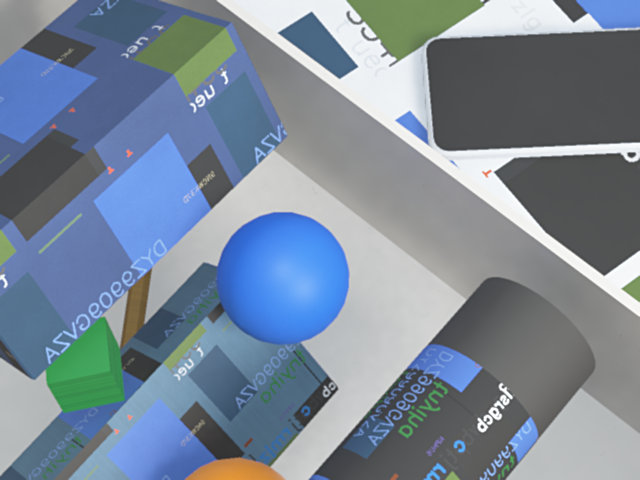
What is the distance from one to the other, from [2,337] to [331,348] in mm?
192

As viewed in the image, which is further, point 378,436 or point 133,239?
point 133,239

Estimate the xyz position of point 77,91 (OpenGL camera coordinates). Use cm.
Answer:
(-10.2, 6.3, -58.1)

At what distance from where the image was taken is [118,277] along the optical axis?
576 mm

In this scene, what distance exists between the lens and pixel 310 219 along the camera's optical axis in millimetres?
582

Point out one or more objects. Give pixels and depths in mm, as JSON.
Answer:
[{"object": "block", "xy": [88, 371], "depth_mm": 569}]

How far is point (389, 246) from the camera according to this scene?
704mm

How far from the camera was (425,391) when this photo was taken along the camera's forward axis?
547 mm

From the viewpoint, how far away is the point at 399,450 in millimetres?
534

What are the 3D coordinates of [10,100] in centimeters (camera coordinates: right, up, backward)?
(-13.4, 6.0, -59.5)

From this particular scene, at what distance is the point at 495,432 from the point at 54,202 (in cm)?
19.6

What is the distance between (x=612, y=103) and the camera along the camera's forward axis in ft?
2.391

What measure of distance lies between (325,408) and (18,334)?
17.9cm

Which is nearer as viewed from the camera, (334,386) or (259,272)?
(259,272)

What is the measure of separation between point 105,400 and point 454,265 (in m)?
0.185

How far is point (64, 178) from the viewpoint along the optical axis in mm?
542

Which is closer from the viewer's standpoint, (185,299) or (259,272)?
(259,272)

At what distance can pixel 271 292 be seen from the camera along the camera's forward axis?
1.839ft
